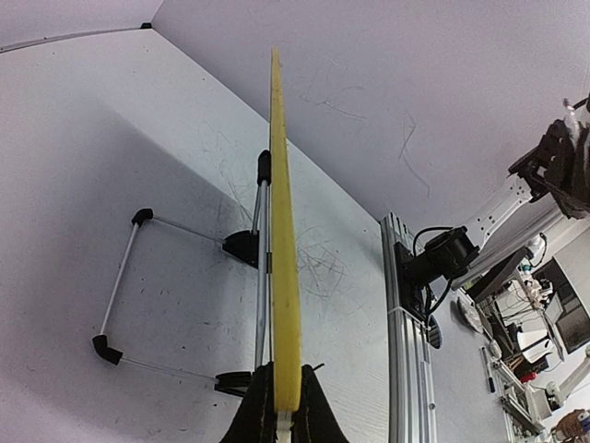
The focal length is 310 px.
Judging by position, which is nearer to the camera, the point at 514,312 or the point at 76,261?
the point at 76,261

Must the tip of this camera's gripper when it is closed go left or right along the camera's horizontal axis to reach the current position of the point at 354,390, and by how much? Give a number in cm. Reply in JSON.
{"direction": "right", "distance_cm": 8.2}

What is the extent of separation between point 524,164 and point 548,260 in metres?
2.41

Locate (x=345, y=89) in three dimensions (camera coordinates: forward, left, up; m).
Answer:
(0.615, -0.122, 0.265)

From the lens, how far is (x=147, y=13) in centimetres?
54.5

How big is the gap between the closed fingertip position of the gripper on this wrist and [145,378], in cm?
16.9

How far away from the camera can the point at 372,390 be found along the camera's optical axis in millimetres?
356

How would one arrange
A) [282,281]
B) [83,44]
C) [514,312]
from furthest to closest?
[514,312] > [83,44] > [282,281]

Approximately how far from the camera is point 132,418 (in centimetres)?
17.4

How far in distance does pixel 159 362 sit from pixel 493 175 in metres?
0.76

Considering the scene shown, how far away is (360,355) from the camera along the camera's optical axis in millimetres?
386

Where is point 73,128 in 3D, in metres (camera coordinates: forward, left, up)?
(0.288, 0.241, 0.098)

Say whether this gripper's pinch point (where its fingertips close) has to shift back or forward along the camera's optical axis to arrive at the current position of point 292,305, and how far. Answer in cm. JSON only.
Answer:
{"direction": "back", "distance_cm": 2.6}

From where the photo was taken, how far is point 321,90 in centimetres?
62.8

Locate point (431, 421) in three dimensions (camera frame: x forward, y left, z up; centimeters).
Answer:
(36.9, -21.8, -31.0)

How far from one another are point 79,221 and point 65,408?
159mm

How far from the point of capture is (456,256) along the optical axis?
51.0 centimetres

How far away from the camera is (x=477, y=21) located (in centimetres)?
47.3

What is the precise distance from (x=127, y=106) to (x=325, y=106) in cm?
41.3

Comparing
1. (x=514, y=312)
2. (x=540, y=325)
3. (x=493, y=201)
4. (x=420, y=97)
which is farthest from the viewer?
(x=514, y=312)

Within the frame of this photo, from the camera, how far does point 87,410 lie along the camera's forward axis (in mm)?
156

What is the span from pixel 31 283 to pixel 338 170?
0.64 metres

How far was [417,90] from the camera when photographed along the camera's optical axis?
1.918 ft

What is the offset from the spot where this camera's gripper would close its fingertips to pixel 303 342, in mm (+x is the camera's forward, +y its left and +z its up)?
(243, -18, -92)

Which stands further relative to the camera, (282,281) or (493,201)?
(493,201)

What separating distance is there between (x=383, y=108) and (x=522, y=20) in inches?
15.26

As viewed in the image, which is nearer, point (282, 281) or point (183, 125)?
point (282, 281)
